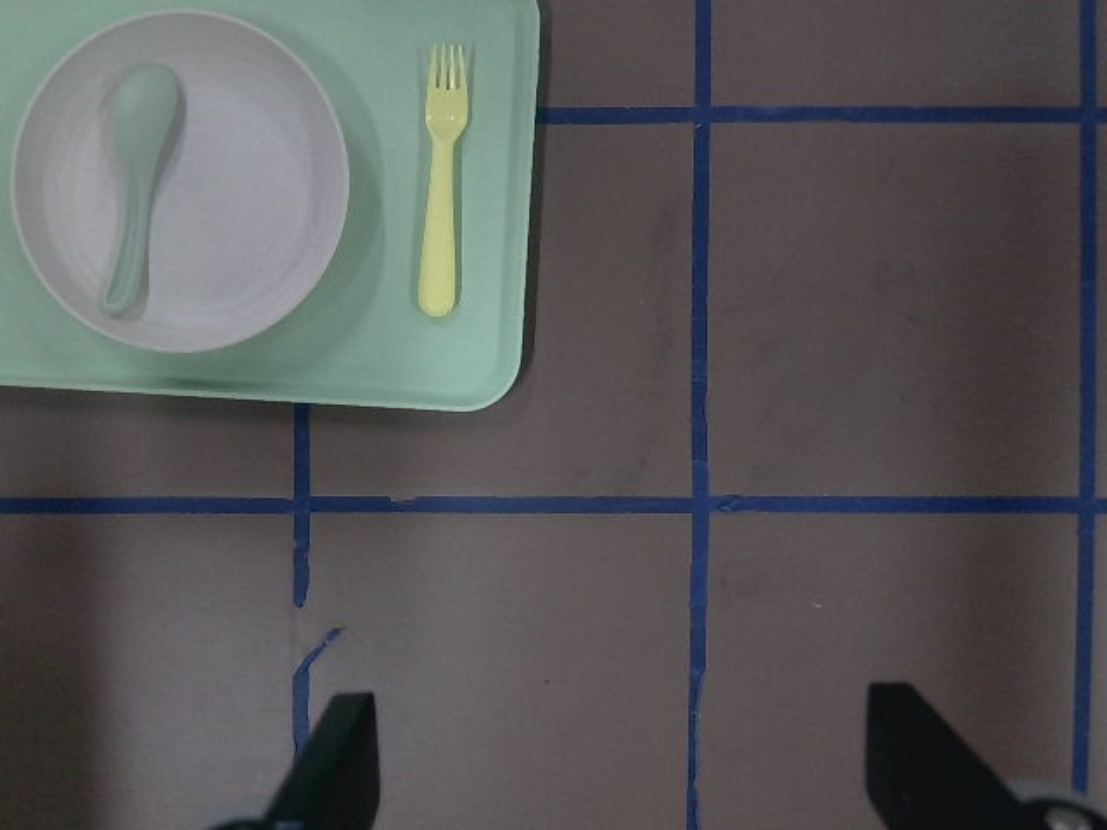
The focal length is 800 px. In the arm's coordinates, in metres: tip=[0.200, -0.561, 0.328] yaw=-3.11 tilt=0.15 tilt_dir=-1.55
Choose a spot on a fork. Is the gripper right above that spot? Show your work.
Fork: at (447, 87)
Spot straight below the gripper: (583, 537)
Error right in the picture ≈ -0.075 m
Error up in the picture ≈ 0.274 m
Picture right, in the arm's axes = (cos(yaw), sin(yaw)) = (cos(-3.11), sin(-3.11)) = (-1.000, -0.032)
Picture up, in the arm's axes = (-sin(yaw), cos(yaw)) = (0.032, -1.000)
Move = error right × picture right + error up × picture up = -0.075 × (-1.000, -0.032) + 0.274 × (0.032, -1.000) = (0.084, -0.272) m
Target = tip + move = (0.200, -0.561) + (0.084, -0.272) = (0.284, -0.833) m
Distance to move = √(0.084² + (-0.272)²) = 0.285 m
Lined up (within 0.02 m)? 0.285 ≥ 0.02, so no
